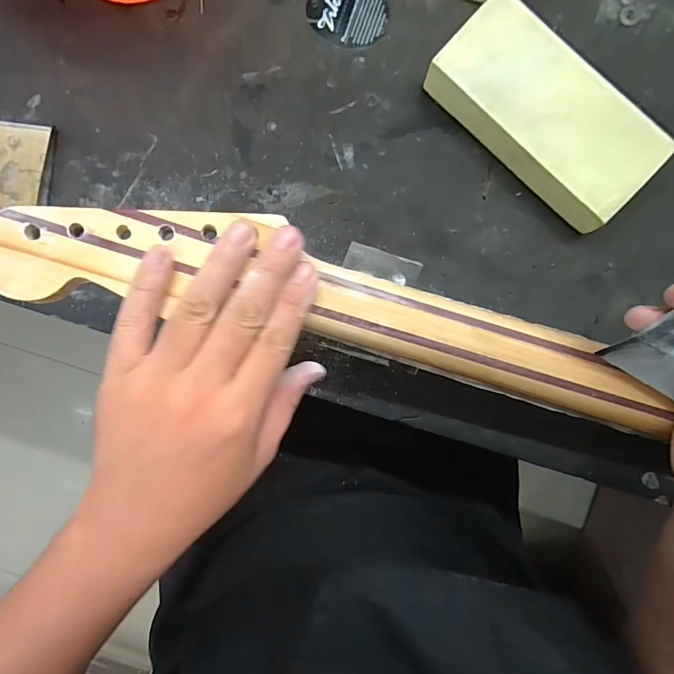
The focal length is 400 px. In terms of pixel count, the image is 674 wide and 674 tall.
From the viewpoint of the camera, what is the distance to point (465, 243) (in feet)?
1.06

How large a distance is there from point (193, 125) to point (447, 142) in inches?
8.03

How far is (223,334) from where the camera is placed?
208mm

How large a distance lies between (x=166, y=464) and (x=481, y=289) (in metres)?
0.26

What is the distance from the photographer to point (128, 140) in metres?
0.32

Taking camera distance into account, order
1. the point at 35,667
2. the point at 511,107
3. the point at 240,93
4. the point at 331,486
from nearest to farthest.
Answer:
the point at 35,667 → the point at 511,107 → the point at 240,93 → the point at 331,486

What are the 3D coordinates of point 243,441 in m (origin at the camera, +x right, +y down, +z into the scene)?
(-0.050, 0.056, 0.206)

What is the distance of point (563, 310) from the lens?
321 millimetres

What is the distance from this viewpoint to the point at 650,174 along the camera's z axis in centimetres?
29.5

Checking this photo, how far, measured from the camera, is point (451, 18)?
0.33 m

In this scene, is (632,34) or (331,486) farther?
(331,486)

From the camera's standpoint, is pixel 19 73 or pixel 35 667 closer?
pixel 35 667

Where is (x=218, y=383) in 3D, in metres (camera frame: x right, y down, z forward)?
(-0.062, 0.025, 0.200)

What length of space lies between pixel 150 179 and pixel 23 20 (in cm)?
17.1

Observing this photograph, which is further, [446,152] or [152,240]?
[446,152]

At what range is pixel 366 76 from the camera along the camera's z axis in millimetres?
328

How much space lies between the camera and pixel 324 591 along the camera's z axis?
0.830 ft

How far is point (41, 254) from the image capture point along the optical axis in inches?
8.31

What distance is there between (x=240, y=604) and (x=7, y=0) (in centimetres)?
52.0

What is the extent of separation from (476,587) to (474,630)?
30mm

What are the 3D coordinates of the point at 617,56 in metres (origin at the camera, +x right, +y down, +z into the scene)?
(0.217, -0.217, 0.332)

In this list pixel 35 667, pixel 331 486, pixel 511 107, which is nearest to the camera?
pixel 35 667

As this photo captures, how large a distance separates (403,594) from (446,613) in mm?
28
